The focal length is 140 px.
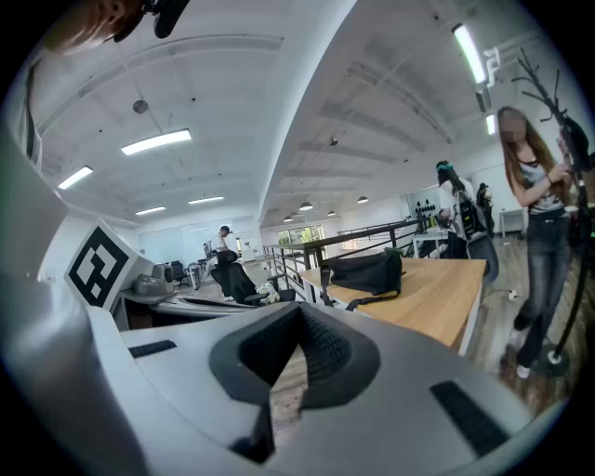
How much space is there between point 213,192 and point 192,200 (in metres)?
0.79

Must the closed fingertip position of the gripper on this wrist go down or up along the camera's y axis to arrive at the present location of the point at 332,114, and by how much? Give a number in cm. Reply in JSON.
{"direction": "up", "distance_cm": 266.8}

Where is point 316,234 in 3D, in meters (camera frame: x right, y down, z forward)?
(0.762, 0.032, 6.092)

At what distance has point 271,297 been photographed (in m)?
1.33

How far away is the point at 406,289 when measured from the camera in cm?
53.0

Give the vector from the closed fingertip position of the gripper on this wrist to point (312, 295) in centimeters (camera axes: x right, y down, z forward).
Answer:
(13.3, 51.3, 112.4)

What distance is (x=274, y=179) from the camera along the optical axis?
2335 millimetres

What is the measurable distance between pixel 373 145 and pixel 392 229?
336.4cm

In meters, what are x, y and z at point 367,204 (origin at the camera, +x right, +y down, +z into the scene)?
(3.266, -1.428, 6.225)

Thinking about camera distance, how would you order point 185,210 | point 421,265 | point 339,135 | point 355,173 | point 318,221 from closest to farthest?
point 421,265, point 339,135, point 185,210, point 355,173, point 318,221

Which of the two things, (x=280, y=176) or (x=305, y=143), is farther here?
(x=305, y=143)

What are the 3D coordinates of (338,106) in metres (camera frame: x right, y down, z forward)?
(0.817, -2.629, 2.237)

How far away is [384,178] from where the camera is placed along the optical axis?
5561mm

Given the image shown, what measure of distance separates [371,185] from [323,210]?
2.59 meters

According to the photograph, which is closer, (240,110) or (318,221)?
(240,110)

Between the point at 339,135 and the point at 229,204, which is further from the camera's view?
the point at 229,204

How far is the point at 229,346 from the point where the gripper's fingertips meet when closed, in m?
0.06

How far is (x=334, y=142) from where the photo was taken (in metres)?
2.52

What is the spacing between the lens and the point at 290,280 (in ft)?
8.04

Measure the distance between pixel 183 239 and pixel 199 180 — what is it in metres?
2.35

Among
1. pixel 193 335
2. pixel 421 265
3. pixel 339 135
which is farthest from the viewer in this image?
pixel 339 135

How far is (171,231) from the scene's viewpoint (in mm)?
4339

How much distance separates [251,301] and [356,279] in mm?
1061

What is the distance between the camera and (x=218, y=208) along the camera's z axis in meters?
4.97

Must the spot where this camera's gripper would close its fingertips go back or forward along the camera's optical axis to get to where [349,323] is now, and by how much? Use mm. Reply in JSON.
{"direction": "back", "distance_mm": 34}

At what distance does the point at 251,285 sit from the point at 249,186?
426.0 cm

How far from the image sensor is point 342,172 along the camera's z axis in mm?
5255
